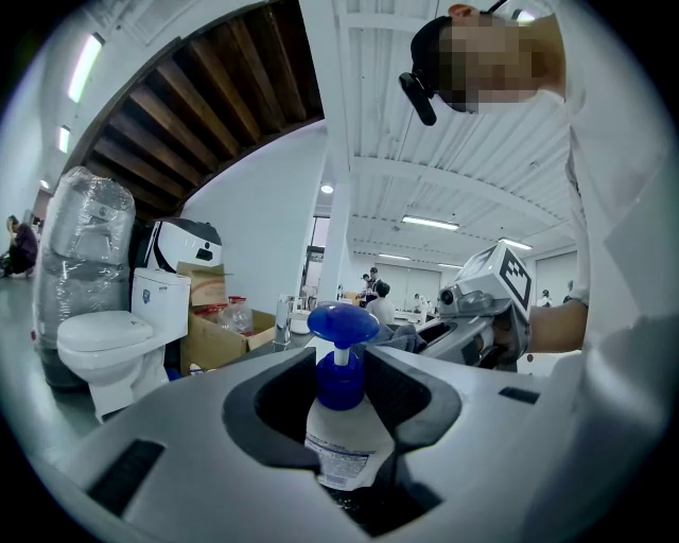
(1) What is the distance between the camera and the spot at column 404, row 193 in m? Use a full sentence.
Solution: By my estimate, the spot at column 404, row 193 is 2.64 m from the camera.
(2) What is the distance between the camera and the spot at column 416, row 191 in m? Use a full sentence.
Solution: The depth at the spot at column 416, row 191 is 2.40 m.
(3) What's nearer the camera in this picture, the spot at column 195, row 205 or the spot at column 396, row 187? Use a full sentence.
Solution: When the spot at column 195, row 205 and the spot at column 396, row 187 are compared by distance to the camera, the closer is the spot at column 195, row 205.
(4) If I'm looking through this camera, how far away is the spot at column 381, row 208 in m? Use a full sentence.
Solution: The distance from the camera to the spot at column 381, row 208 is 3.32 m.
(5) Let me know the depth of the spot at column 244, row 303. In m, please. Use a full sentence.
Solution: Measured from the camera, the spot at column 244, row 303 is 1.13 m away.
(6) Checking: how far is the spot at column 312, row 154 from my camera right now in m? Use a full sentence.
Solution: The spot at column 312, row 154 sits 1.40 m from the camera.
